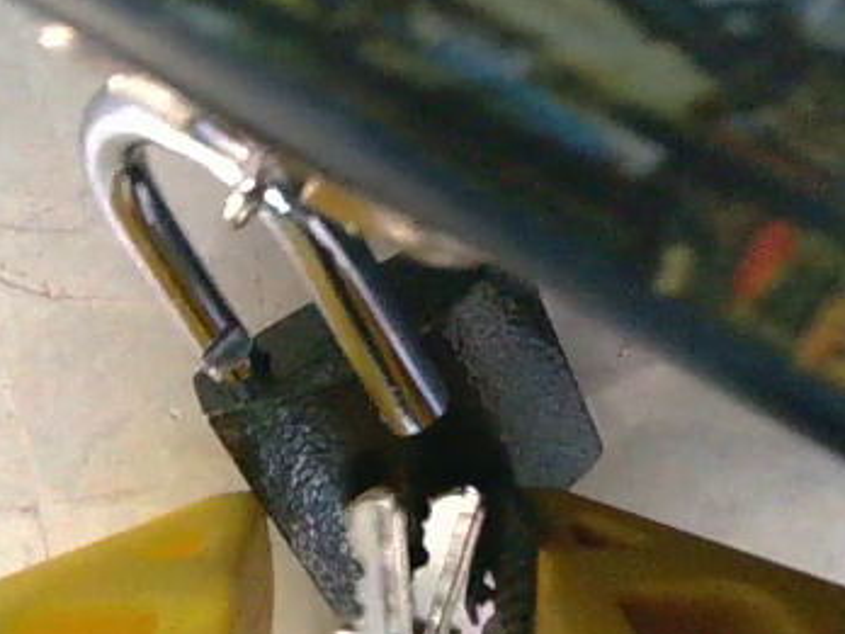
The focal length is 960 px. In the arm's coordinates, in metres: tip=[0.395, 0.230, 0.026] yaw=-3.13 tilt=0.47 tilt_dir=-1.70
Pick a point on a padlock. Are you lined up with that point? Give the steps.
Padlock: pixel (380, 389)
Spot straight below the gripper: (387, 545)
Gap right in the image ≈ -0.002 m
Gap up in the image ≈ 0.018 m
Image right, in the arm's axes = (cos(yaw), sin(yaw)) = (cos(-3.13), sin(-3.13)) = (-1.000, -0.012)
Image up, in the arm's axes = (-sin(yaw), cos(yaw)) = (0.012, -1.000)
Move = gap right × image right + gap up × image up = -0.002 × (-1.000, -0.012) + 0.018 × (0.012, -1.000) = (0.002, -0.018) m
Target = tip + move = (0.395, 0.230) + (0.002, -0.018) = (0.397, 0.212) m
Distance to move = √(0.002² + (-0.018)²) = 0.018 m
Lined up (within 0.02 m)? 0.018 < 0.02, so yes
